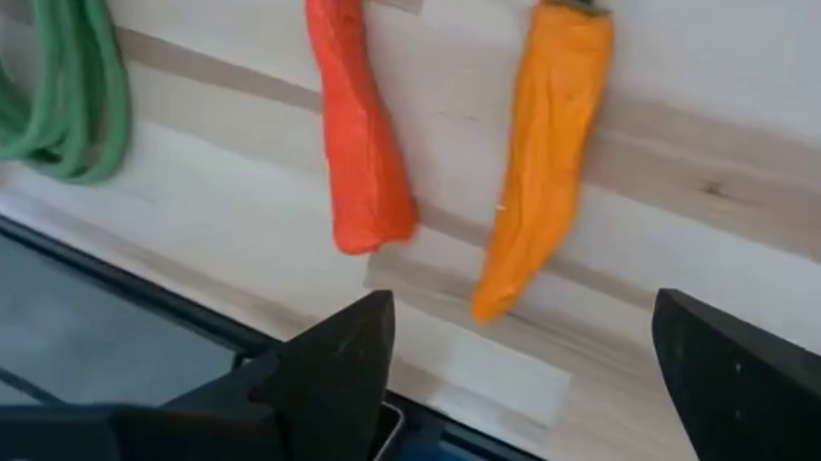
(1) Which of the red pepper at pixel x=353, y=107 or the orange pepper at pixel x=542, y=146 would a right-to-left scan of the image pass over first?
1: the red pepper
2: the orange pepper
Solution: 2
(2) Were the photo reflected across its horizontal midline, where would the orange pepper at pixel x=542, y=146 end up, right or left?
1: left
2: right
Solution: 2
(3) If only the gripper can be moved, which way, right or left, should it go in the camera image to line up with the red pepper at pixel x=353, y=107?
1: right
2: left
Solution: 2
